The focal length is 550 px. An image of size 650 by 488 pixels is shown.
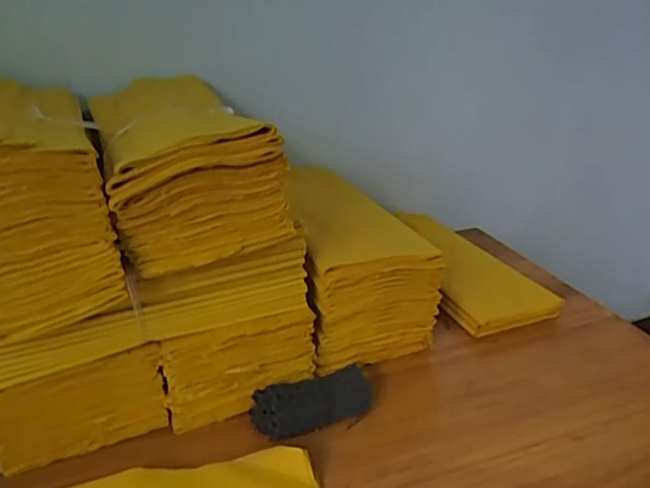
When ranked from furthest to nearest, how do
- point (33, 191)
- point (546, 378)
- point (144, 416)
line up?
point (546, 378) → point (144, 416) → point (33, 191)

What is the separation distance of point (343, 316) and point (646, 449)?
0.28m

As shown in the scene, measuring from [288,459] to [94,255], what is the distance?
0.722 feet

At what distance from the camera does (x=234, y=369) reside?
0.52 m

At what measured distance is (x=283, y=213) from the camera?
0.47 meters

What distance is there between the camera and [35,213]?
0.39 m

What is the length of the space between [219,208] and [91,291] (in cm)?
11.4

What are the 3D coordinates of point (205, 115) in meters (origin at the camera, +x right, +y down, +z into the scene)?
(-0.119, -0.128, 0.551)

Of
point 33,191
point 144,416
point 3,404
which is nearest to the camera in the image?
point 33,191

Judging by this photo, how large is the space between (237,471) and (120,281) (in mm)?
181

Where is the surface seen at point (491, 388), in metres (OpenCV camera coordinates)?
(0.165, 0.143, 0.550)

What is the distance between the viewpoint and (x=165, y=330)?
0.49 m

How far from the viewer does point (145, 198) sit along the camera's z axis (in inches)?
16.26

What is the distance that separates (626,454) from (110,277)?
1.446 ft

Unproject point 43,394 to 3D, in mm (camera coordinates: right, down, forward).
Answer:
(-236, 126, 464)

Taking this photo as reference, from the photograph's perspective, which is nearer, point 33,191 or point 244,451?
point 33,191

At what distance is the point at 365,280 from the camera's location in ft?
1.77

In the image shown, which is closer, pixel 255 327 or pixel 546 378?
pixel 255 327

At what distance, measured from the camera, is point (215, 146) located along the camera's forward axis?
419 mm

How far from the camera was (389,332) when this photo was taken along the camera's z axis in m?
0.58

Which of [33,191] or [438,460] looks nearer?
[33,191]

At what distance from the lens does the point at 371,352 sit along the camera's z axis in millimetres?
580

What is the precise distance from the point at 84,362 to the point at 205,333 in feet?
0.34
